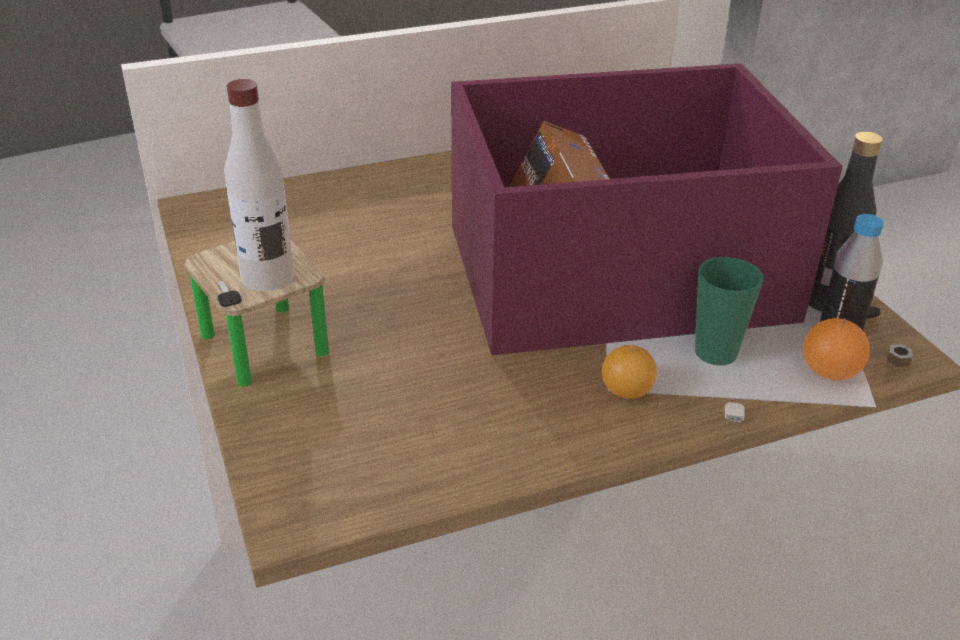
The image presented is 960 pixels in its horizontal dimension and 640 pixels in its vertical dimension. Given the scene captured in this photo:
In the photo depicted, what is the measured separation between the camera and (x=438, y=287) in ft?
4.40

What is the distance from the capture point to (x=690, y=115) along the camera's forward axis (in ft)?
4.63

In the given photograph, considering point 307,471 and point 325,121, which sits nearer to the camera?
point 307,471

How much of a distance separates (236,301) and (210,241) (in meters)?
0.34

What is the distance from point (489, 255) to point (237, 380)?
0.32m

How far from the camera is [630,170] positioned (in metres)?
1.45

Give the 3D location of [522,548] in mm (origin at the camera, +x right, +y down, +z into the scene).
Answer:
(83, 446, 1998)

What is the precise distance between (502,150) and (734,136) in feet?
1.05

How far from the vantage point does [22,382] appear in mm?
2385

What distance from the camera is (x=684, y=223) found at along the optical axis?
1.16 meters

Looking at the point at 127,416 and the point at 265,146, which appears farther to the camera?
the point at 127,416

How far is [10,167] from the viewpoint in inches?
127.02

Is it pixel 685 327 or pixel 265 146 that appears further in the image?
pixel 685 327

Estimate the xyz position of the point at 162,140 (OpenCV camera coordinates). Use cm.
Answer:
(-45.7, -25.8, 147.3)

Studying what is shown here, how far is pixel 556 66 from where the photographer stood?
5.380 feet

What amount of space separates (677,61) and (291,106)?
1.87 meters

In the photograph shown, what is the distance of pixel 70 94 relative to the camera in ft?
10.72
